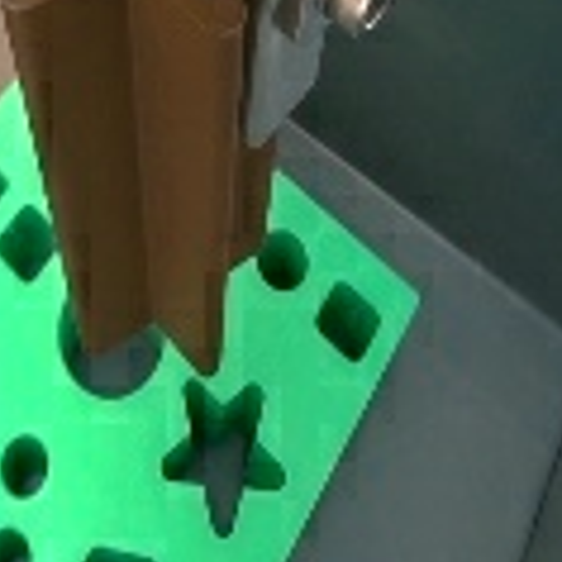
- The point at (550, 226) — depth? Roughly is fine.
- 434 mm or so.
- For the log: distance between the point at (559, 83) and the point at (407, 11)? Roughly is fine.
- The distance is about 80 mm.
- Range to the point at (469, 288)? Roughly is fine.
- The camera is 460 mm from the point at (469, 288).
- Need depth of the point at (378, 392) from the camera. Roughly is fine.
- Approximately 429 mm.
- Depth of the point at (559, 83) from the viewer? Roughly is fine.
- I'd estimate 392 mm.
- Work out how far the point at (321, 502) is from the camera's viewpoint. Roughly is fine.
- Roughly 404 mm from the viewpoint.
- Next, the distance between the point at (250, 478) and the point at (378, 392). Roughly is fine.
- ~88 mm
